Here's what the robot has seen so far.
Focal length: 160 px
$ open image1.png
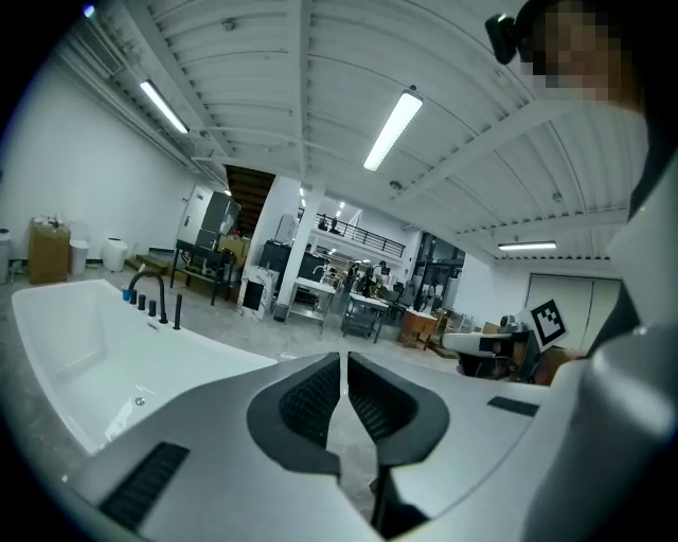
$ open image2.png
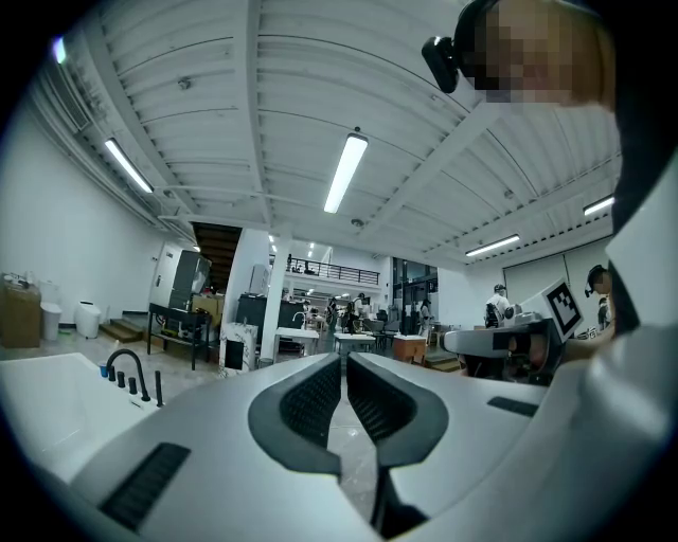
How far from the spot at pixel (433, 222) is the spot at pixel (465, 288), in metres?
The estimated distance from the spot at pixel (433, 222) to the spot at pixel (465, 288) is 3.27 meters.

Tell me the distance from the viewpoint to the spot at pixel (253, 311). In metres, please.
The camera is separated from the spot at pixel (253, 311) by 2.83 meters.

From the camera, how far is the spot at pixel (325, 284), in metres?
The spot at pixel (325, 284) appears at a camera distance of 5.19 meters.

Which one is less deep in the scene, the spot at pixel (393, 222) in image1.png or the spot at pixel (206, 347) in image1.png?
Depth-wise, of the spot at pixel (393, 222) in image1.png and the spot at pixel (206, 347) in image1.png, the nearer is the spot at pixel (206, 347) in image1.png.

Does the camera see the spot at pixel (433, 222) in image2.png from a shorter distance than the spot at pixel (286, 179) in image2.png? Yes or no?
No

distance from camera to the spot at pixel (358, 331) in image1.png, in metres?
The depth of the spot at pixel (358, 331) in image1.png is 3.36 meters.

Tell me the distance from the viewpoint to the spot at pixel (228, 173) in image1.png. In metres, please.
The distance from the camera to the spot at pixel (228, 173) in image1.png is 3.00 meters.

